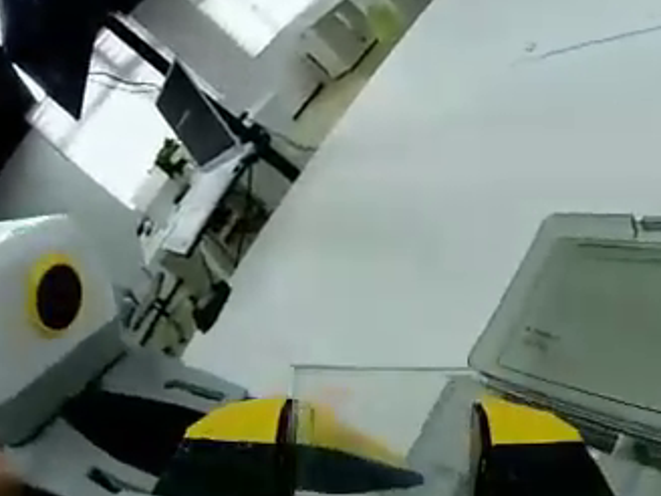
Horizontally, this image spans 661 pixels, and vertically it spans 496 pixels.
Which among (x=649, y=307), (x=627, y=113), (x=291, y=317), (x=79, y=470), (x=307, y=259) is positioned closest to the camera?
(x=79, y=470)

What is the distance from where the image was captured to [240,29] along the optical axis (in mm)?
4120

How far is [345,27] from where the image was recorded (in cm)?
422.3

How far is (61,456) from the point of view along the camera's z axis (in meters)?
0.107

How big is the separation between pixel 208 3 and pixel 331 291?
179.79 inches

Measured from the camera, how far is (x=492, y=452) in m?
0.077

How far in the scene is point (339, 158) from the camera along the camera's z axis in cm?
73.4

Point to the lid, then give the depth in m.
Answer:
(637, 327), 0.184 m

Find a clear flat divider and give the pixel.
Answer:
(375, 398)

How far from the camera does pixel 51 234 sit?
12.1 centimetres

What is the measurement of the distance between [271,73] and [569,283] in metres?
4.598

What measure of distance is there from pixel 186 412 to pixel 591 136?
0.350m

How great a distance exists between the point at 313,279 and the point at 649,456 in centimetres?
43.1

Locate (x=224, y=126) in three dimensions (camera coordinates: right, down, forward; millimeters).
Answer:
(-218, -243, 820)

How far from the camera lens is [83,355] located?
0.135 metres

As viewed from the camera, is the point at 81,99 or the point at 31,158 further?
the point at 31,158

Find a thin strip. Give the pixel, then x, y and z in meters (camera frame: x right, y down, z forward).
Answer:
(627, 31), at (0.309, -0.223, 0.321)

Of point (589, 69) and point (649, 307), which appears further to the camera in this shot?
point (589, 69)

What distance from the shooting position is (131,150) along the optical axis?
3.746 m

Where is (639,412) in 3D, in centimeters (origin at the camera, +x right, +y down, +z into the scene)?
(13.6, 7.8, 14.4)
